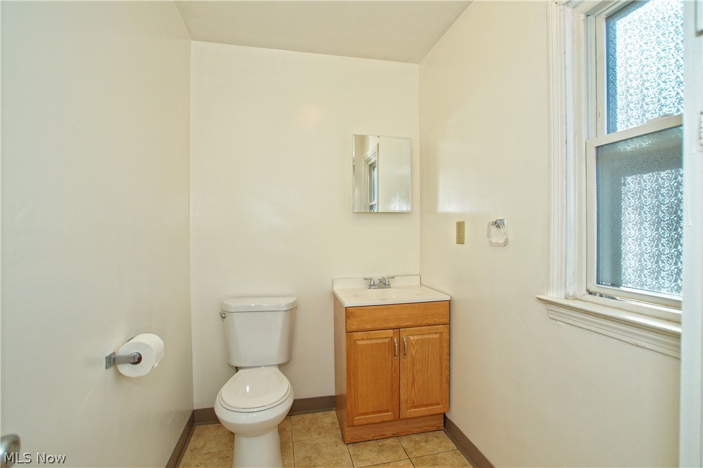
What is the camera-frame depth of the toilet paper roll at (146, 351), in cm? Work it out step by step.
Edge pixels: (116, 353), (164, 353)
True size across the line of sight: about 16.3 cm
Apparent size = 164 - 116 = 48 px
Focal length: about 310 px
Distance from the camera = focal length * true size / apparent size = 310 * 16.3 / 48 = 105.3 cm
